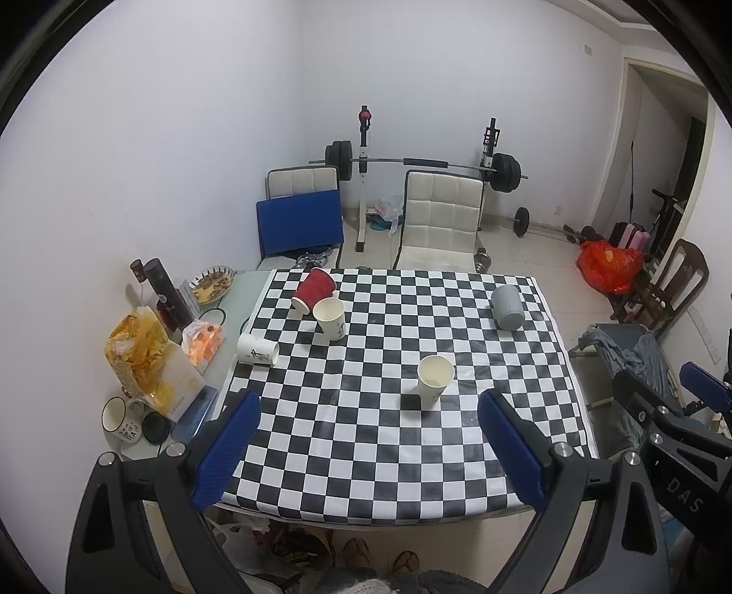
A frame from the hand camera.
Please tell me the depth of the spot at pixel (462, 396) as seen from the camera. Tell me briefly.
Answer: Close to 578 mm.
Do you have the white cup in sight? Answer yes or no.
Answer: yes
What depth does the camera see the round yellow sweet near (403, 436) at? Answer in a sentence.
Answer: I can't see the round yellow sweet here.
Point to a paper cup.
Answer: (435, 382)
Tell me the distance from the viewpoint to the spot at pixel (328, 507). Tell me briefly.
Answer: Close to 417 mm.
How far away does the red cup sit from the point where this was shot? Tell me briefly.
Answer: Estimated at 731 mm.
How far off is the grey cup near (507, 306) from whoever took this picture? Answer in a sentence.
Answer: It's about 675 mm away.
